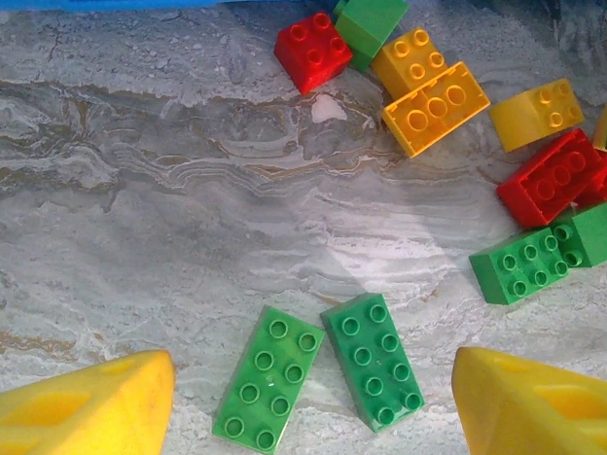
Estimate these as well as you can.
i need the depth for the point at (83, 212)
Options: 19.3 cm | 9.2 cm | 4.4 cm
19.3 cm
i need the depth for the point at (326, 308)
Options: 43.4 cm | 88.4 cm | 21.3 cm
21.3 cm
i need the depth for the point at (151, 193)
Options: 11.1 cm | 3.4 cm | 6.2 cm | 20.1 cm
20.1 cm
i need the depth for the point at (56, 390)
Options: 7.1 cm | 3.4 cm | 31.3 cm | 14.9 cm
7.1 cm
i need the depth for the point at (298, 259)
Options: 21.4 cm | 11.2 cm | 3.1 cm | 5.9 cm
21.4 cm
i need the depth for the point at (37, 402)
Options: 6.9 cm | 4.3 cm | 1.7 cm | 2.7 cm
6.9 cm
